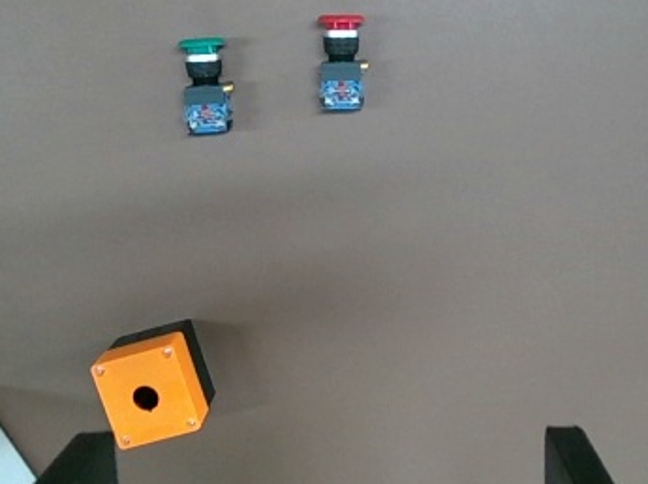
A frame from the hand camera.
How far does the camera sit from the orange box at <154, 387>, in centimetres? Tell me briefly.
In camera coordinates, the orange box at <154, 387> has a depth of 62.1 cm.
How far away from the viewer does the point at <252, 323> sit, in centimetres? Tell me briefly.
Along the camera's viewing axis, the point at <252, 323> is 66.8 cm out.
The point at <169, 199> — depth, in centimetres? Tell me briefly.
The point at <169, 199> is at a depth of 64.5 cm.
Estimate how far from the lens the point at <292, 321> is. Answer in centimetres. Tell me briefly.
From where the picture was taken, the point at <292, 321> is about 66.5 cm away.
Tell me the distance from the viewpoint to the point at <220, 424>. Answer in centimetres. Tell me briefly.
The distance from the camera to the point at <220, 424> is 69.5 cm.
